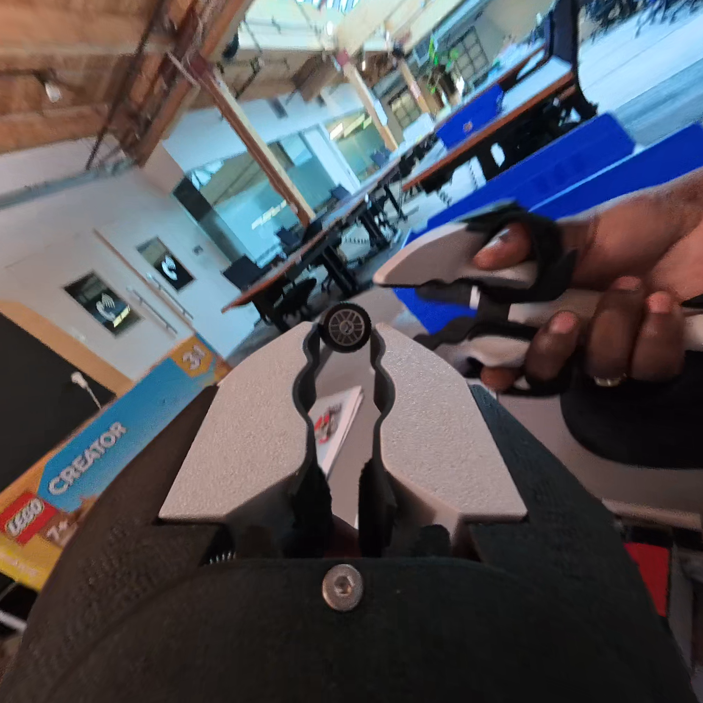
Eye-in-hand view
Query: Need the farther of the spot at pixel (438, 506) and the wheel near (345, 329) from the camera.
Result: the wheel near (345, 329)
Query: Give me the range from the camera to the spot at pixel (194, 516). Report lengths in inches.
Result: 2.4 in
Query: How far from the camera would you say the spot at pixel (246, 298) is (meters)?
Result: 2.624 m
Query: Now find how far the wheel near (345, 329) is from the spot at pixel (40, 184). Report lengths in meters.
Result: 5.311 m
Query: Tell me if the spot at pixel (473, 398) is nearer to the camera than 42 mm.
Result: no
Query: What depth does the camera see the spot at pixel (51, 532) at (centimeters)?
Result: 27.8 cm
